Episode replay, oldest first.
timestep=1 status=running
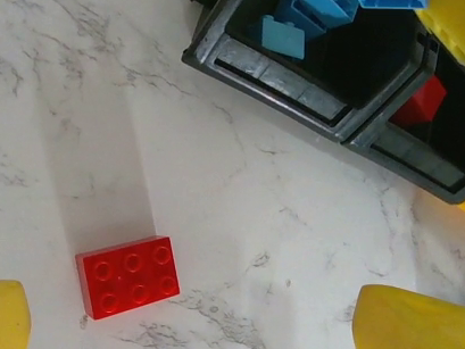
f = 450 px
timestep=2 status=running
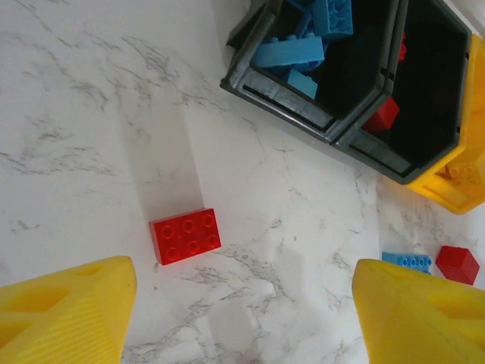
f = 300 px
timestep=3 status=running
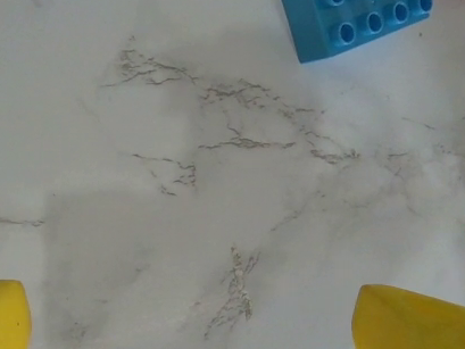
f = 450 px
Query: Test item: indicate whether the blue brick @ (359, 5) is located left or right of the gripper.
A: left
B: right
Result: B
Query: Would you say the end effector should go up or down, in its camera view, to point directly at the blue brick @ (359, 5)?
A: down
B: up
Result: B
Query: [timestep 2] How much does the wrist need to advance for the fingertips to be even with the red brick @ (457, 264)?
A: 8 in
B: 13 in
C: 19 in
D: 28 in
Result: A
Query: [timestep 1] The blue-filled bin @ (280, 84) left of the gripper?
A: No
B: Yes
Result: A
